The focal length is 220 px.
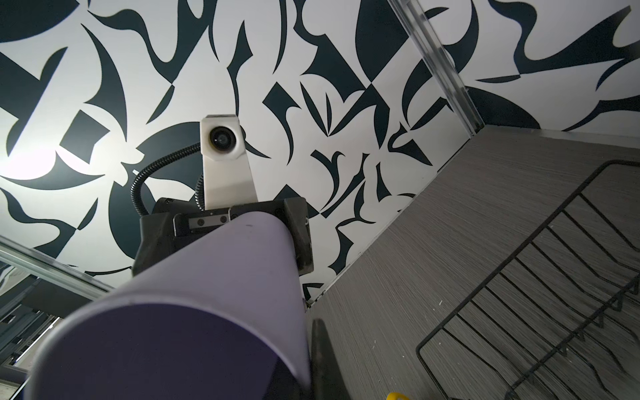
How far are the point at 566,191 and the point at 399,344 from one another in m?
0.379

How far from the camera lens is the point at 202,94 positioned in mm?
492

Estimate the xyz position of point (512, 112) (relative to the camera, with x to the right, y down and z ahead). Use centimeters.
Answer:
(44.9, -18.3, 49.0)

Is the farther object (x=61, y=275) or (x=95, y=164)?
(x=61, y=275)

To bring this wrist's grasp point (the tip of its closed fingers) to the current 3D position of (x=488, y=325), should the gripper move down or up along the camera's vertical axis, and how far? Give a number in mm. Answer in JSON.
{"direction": "down", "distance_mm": 130}

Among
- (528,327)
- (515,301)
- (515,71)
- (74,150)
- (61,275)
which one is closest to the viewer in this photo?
(528,327)

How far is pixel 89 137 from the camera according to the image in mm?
487

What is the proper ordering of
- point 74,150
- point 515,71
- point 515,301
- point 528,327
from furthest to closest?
1. point 74,150
2. point 515,71
3. point 515,301
4. point 528,327

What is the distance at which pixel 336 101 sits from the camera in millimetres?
539

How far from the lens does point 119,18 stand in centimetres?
42.9

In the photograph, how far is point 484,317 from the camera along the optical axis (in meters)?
0.362

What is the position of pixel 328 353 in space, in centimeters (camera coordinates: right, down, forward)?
(0.7, 4.6, 7.3)

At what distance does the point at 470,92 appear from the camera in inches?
21.44

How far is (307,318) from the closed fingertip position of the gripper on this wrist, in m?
0.635

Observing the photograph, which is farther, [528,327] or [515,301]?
[515,301]

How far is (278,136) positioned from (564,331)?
1.874 feet

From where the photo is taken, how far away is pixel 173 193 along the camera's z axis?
1.831ft

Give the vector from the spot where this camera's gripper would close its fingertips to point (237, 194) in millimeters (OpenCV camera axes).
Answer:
(-70, -57, 125)

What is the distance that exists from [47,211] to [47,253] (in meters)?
0.114

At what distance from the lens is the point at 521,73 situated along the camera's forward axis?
0.417 meters

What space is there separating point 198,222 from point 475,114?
0.687 m

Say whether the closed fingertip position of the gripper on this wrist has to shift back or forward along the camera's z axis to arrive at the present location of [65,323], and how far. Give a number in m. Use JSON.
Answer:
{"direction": "back", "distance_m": 0.036}

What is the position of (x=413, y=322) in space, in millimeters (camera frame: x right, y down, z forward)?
(203, 217, 431)

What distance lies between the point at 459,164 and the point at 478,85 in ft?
0.554

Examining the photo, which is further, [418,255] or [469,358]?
[418,255]

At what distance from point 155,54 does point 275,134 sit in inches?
11.00

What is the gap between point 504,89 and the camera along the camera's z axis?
0.469m
